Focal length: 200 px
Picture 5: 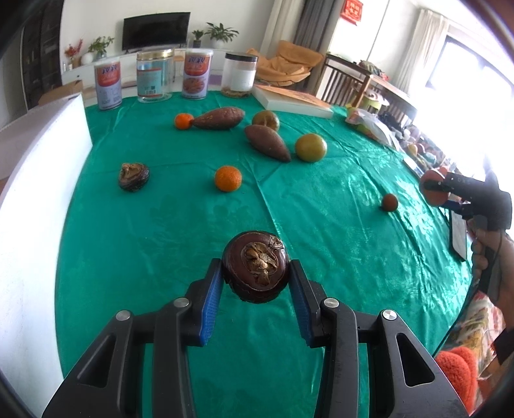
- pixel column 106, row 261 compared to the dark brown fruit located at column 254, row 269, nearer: dark brown fruit located at column 254, row 269
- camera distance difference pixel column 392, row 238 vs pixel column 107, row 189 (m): 0.056
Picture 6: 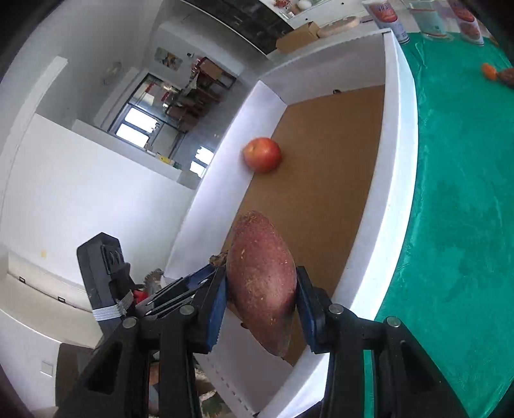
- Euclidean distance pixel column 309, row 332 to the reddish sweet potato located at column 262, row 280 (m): 0.034
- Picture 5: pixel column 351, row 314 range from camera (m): 0.068
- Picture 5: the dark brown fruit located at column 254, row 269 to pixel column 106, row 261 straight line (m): 0.154
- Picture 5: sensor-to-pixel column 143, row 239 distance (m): 0.177
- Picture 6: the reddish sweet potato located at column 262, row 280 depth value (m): 0.095
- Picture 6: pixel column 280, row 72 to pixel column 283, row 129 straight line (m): 0.125
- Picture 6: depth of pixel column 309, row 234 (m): 0.241
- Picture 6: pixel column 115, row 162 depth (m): 1.431
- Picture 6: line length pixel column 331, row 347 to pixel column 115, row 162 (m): 2.032
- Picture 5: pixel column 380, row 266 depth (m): 0.219
